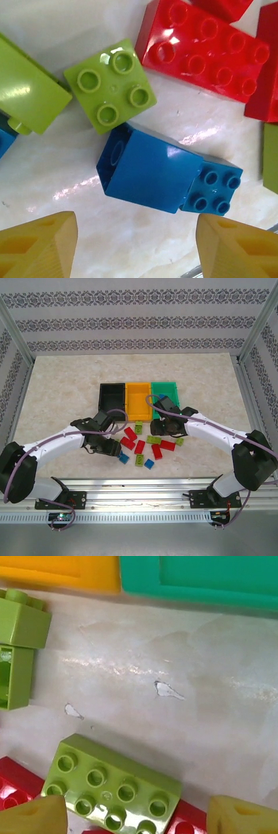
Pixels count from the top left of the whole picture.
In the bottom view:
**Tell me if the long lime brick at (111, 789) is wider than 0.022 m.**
Yes.

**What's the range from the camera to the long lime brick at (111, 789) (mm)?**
150

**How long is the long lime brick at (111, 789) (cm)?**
6.2

